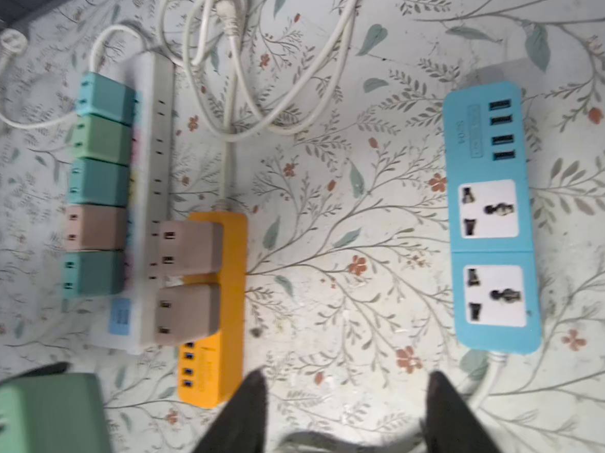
If I'm looking through this camera, how far away is the white power strip at 157,149 in cm?
About 38.3 centimeters
For alignment with the blue power strip at 491,217, would you move the gripper left or right?
Right
How far forward along the gripper's axis does the blue power strip at 491,217 sit relative to the gripper's fingertips in cm?
About 13.2 centimeters
Identify whether the white power strip at 157,149 is left or right of the gripper in the image.
Left
